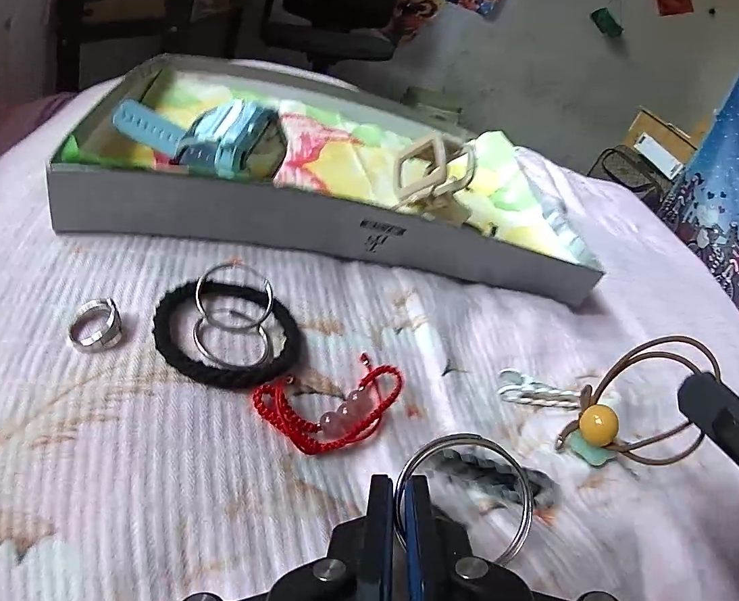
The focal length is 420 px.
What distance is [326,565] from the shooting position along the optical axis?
7.2cm

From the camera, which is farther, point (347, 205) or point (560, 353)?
point (560, 353)

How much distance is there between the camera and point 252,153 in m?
0.187

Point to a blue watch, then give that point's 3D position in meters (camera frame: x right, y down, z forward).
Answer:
(228, 140), at (-0.064, -0.076, 0.175)

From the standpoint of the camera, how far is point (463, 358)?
0.640 ft

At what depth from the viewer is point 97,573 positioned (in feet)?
0.228

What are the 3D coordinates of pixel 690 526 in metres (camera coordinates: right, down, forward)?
(0.172, 0.111, 0.147)

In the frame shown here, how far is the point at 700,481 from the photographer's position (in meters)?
0.176

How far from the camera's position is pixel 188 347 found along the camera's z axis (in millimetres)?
132

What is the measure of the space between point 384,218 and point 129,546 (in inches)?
6.72

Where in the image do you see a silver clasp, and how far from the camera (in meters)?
(529, 391), 0.189 meters

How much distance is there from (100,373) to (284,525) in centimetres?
7.6

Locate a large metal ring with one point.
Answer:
(465, 498)

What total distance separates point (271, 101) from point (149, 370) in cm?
31.6

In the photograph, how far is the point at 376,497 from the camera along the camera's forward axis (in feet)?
0.321

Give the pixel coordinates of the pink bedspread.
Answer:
(32, 518)

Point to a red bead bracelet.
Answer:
(332, 424)

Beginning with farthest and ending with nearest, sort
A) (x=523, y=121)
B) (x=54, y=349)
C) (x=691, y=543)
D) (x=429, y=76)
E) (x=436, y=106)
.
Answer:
(x=523, y=121), (x=429, y=76), (x=436, y=106), (x=691, y=543), (x=54, y=349)

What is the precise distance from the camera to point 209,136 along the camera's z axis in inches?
7.02

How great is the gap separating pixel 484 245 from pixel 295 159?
0.145 m

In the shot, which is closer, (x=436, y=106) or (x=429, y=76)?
(x=436, y=106)

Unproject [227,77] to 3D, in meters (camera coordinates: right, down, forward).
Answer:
(-0.135, -0.218, 0.340)

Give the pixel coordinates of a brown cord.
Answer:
(667,383)
